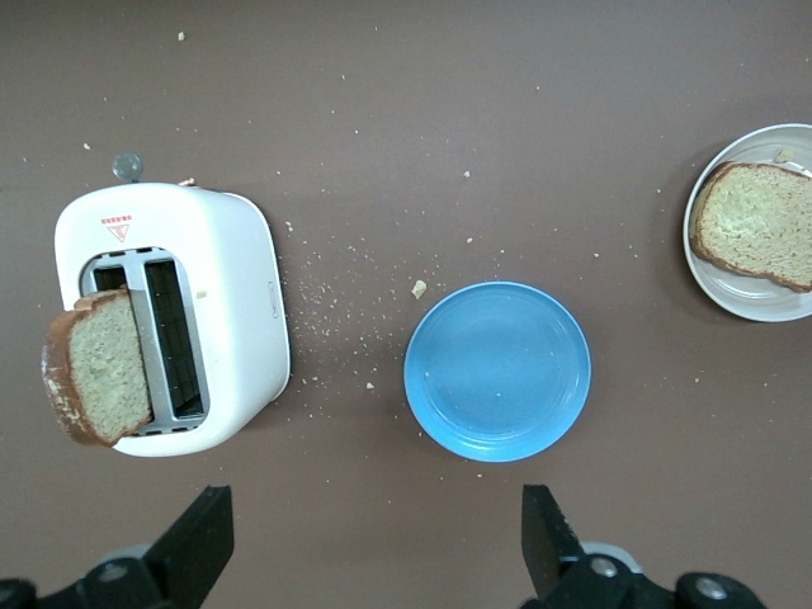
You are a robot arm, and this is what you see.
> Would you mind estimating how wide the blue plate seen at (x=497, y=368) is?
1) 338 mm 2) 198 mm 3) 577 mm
2)
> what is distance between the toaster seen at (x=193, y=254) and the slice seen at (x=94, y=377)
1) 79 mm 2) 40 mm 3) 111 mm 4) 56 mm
3)
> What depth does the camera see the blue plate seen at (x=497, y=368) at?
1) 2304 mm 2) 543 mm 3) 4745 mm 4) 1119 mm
2)
